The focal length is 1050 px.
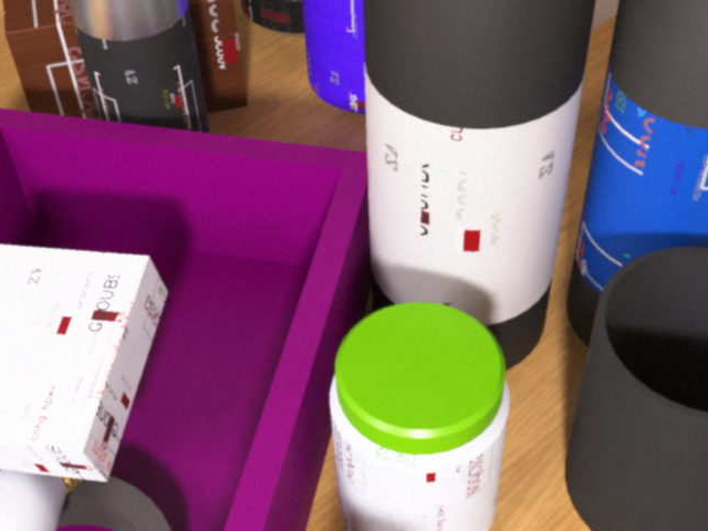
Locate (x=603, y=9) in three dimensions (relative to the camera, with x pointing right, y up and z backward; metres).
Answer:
(0.165, 0.170, -0.688)

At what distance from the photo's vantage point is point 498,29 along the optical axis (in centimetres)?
35.5

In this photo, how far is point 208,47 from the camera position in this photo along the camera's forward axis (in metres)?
0.610

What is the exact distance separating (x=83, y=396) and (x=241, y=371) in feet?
0.397

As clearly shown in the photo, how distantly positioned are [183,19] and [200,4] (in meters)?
0.070

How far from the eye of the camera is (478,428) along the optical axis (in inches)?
14.68

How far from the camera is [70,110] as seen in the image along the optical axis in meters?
0.617

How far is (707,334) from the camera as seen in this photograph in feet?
1.445

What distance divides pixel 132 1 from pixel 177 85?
2.20 inches

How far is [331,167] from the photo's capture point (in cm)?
49.6

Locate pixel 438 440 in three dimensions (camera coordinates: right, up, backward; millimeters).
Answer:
(30, -62, -367)

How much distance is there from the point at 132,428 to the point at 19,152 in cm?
15.6

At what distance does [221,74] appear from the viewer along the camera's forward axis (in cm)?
62.6

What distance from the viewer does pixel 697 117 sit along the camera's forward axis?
0.389 metres

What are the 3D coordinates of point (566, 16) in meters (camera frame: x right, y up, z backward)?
(0.074, 0.087, -0.362)

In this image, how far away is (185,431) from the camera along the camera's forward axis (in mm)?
483
